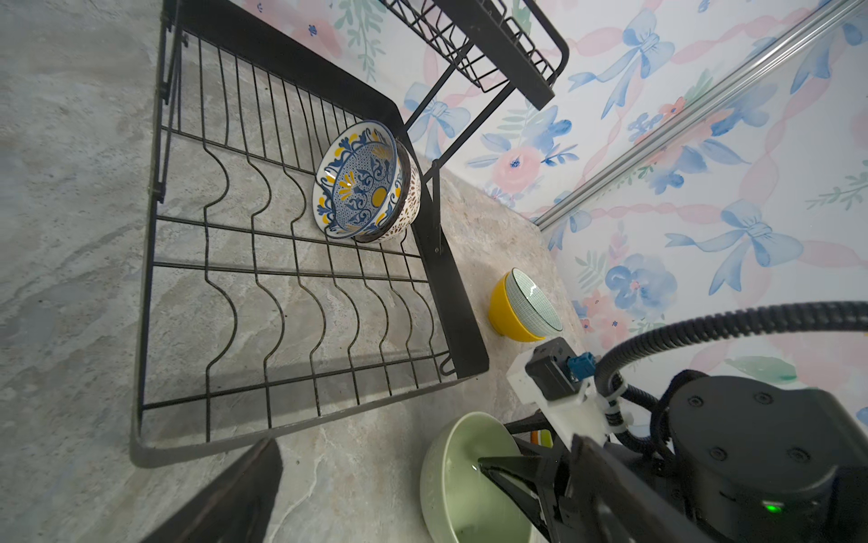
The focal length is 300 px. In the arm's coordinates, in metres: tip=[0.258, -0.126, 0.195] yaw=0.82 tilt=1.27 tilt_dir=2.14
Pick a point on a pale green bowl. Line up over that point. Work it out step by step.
Pale green bowl: pixel (468, 513)
Spot straight below the gripper: (258, 503)
Error right in the picture ≈ 0.193 m
Error up in the picture ≈ 0.005 m, ignoring height (the point only appears below the landing spot because of the viewpoint)
Picture right, in the arm's axes = (cos(yaw), sin(yaw)) = (cos(0.82), sin(0.82)) = (0.682, 0.731)
Picture up, in the arm's axes = (-sin(yaw), cos(yaw)) = (-0.731, 0.682)
Move = error right * picture right + error up * picture up = 0.193 * (0.682, 0.731) + 0.005 * (-0.731, 0.682) = (0.128, 0.144) m
Goal = tip + move = (0.258, -0.126) + (0.128, 0.144) = (0.386, 0.018) m
Distance to move = sqrt(0.128^2 + 0.144^2) = 0.193 m
Lined up already (within 0.02 m)? 0.193 >= 0.02, so no
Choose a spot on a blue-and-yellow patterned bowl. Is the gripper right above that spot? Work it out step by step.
Blue-and-yellow patterned bowl: pixel (360, 179)
Spot straight below the gripper: (258, 503)
Error right in the picture ≈ -0.005 m, ignoring height (the point only appears right of the landing spot because of the viewpoint)
Error up in the picture ≈ 0.276 m
Picture right, in the arm's axes = (cos(yaw), sin(yaw)) = (cos(0.82), sin(0.82)) = (0.682, 0.731)
Picture up, in the arm's axes = (-sin(yaw), cos(yaw)) = (-0.731, 0.682)
Move = error right * picture right + error up * picture up = -0.005 * (0.682, 0.731) + 0.276 * (-0.731, 0.682) = (-0.205, 0.185) m
Goal = tip + move = (0.258, -0.126) + (-0.205, 0.185) = (0.053, 0.059) m
Distance to move = sqrt((-0.205)^2 + 0.185^2) = 0.276 m
Lined up (within 0.02 m)? 0.276 >= 0.02, so no
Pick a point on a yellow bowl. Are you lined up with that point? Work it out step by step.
Yellow bowl: pixel (504, 321)
Spot straight below the gripper: (258, 503)
Error right in the picture ≈ 0.263 m
Error up in the picture ≈ 0.222 m
Picture right, in the arm's axes = (cos(yaw), sin(yaw)) = (cos(0.82), sin(0.82)) = (0.682, 0.731)
Picture up, in the arm's axes = (-sin(yaw), cos(yaw)) = (-0.731, 0.682)
Move = error right * picture right + error up * picture up = 0.263 * (0.682, 0.731) + 0.222 * (-0.731, 0.682) = (0.017, 0.344) m
Goal = tip + move = (0.258, -0.126) + (0.017, 0.344) = (0.275, 0.218) m
Distance to move = sqrt(0.017^2 + 0.344^2) = 0.344 m
Lined up (within 0.02 m)? 0.344 >= 0.02, so no
